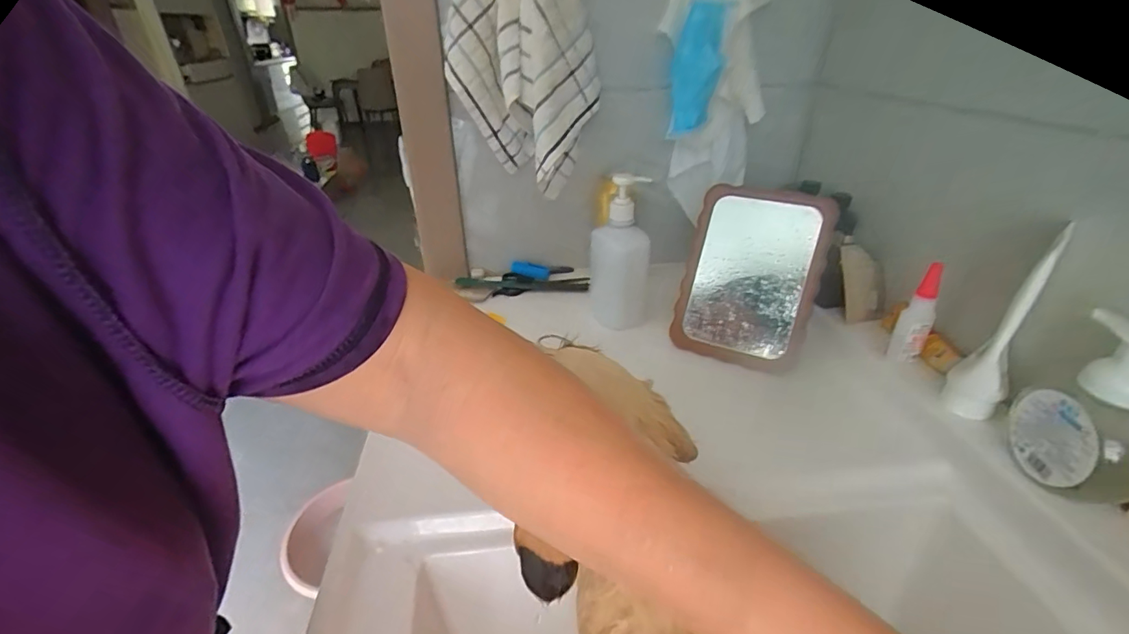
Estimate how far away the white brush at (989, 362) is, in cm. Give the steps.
Opposite edges: (1074, 227), (941, 397)
Real span across the view ≈ 19.1 cm
Span in pixels = √((1074 − 941)² + (397 − 227)²) = 216 px
Focal length ≈ 480 px
Distance from the camera = focal length × real span ÷ span in pixels = 480 × 19.1 ÷ 216 = 42.4 cm
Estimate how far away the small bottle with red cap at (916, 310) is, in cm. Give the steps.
Opposite edges: (943, 263), (896, 359)
Real span across the view ≈ 11.4 cm
Span in pixels = √((943 − 896)² + (359 − 263)²) = 107 px
Distance from the camera = focal length × real span ÷ span in pixels = 480 × 11.4 ÷ 107 = 51.1 cm
